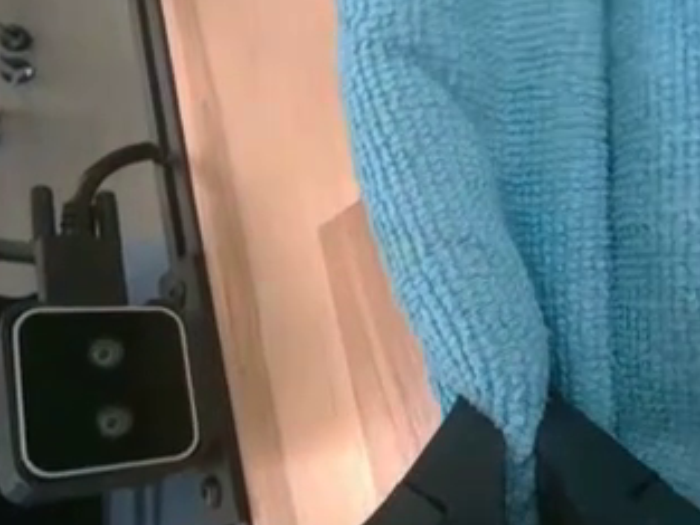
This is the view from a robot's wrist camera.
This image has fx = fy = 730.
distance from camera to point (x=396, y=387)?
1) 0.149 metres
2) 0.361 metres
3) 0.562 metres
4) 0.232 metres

1

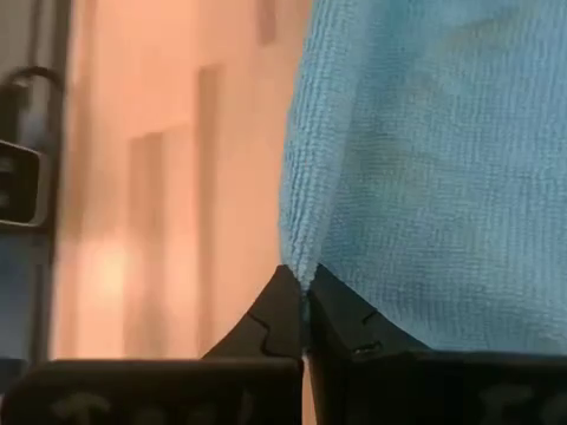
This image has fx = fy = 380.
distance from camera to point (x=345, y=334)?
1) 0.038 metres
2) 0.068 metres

2

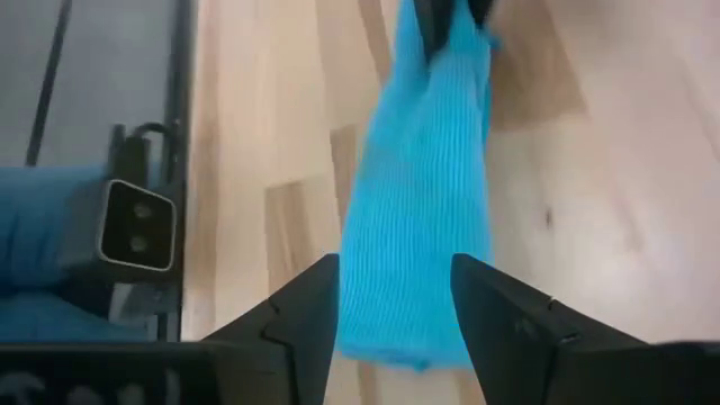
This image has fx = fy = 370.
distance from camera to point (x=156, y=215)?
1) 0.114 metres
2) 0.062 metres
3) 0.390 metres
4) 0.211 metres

4

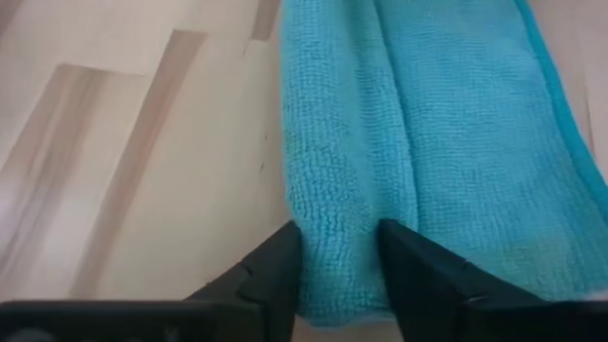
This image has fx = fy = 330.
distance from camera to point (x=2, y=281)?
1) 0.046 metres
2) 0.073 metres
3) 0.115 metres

3

